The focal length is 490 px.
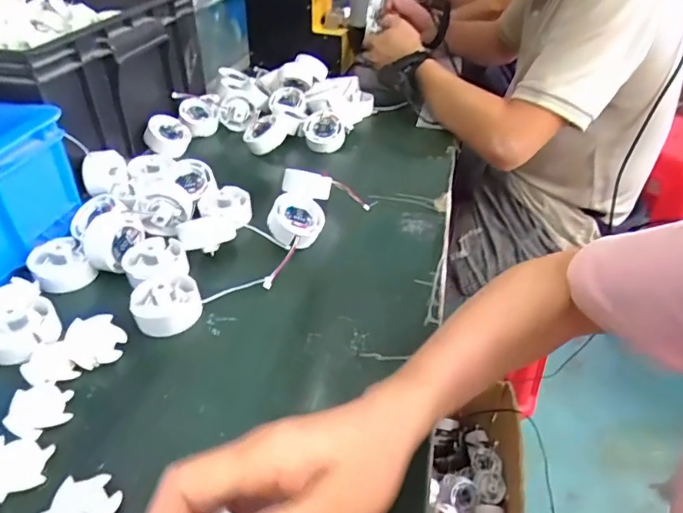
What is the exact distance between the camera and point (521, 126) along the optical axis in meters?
0.64

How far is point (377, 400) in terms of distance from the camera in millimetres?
264

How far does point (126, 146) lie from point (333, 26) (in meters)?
0.47

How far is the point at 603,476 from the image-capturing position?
1079 millimetres

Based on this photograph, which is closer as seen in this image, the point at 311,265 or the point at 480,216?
the point at 311,265

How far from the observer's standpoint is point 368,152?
0.68 metres

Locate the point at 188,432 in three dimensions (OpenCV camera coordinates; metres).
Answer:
(-0.106, 0.122, 0.343)

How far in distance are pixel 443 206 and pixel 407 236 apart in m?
0.07

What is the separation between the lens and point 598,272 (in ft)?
1.06

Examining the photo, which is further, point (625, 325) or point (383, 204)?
point (383, 204)

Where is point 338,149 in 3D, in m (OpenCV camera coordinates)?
(-0.005, -0.150, 0.682)

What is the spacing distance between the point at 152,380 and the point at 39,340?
101mm

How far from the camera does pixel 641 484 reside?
106.0 cm

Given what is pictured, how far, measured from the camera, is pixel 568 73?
0.63 metres

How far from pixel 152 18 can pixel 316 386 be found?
1.703 feet

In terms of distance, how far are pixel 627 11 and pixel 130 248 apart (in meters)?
0.66

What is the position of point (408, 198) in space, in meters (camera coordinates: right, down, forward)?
(0.080, -0.069, 0.571)

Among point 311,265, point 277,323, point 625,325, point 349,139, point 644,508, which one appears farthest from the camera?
point 644,508

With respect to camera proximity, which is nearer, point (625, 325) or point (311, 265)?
point (625, 325)

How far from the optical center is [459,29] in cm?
98.3

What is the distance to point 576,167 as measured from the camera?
31.66 inches

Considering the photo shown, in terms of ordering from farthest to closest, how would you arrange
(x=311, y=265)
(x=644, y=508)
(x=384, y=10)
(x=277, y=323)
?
1. (x=644, y=508)
2. (x=384, y=10)
3. (x=311, y=265)
4. (x=277, y=323)

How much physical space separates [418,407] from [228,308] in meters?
0.23
